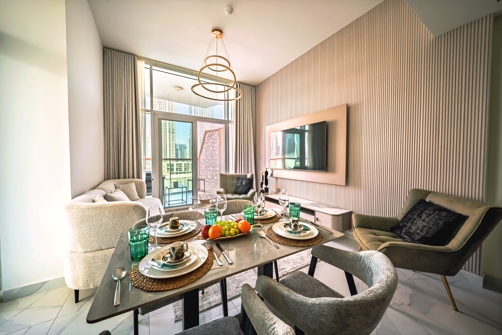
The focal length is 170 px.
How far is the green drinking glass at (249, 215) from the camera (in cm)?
118.8
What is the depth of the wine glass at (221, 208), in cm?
113.3
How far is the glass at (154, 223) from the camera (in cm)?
82.4
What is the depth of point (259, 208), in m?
1.140
